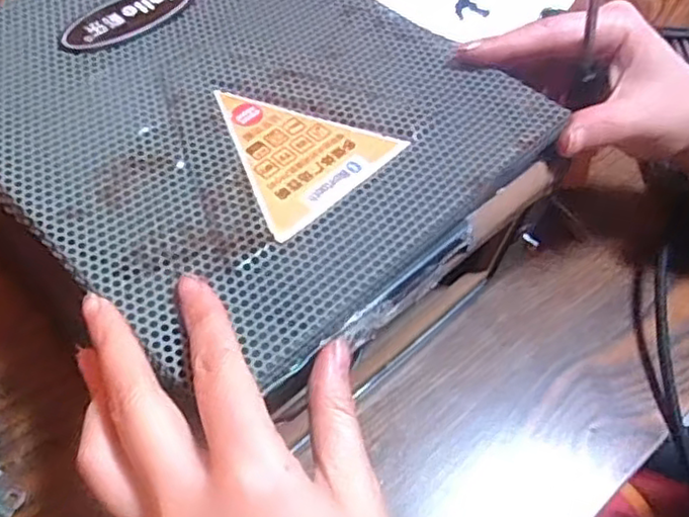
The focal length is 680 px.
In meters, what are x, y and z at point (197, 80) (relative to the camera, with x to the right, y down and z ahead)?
(-0.064, -0.077, 0.297)

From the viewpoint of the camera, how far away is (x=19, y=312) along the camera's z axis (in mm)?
333

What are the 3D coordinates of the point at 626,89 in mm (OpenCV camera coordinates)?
(127, -76, 317)

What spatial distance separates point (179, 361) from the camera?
22.0 cm

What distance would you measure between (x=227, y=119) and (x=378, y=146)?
0.06 meters

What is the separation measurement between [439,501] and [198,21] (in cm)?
24.8

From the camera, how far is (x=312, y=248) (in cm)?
25.0

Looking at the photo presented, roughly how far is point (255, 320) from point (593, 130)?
0.542 feet

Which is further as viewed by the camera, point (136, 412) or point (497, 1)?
point (497, 1)

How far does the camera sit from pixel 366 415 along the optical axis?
0.33 metres

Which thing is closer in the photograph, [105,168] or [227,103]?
[105,168]

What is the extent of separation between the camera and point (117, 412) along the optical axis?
0.653 ft

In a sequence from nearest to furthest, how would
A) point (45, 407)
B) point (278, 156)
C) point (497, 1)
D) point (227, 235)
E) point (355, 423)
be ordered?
point (355, 423) < point (227, 235) < point (278, 156) < point (45, 407) < point (497, 1)

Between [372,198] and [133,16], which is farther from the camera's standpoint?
[133,16]

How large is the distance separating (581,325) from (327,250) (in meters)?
0.18

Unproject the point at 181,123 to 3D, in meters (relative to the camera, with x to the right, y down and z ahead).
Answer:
(-0.067, -0.055, 0.280)

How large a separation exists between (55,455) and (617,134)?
0.938 ft

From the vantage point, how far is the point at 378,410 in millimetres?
329

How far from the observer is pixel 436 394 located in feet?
1.11

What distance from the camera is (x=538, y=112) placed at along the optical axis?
0.29 m

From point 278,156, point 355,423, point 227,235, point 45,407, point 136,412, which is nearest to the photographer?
point 136,412

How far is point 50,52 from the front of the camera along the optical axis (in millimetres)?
297

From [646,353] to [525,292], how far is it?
0.07 m
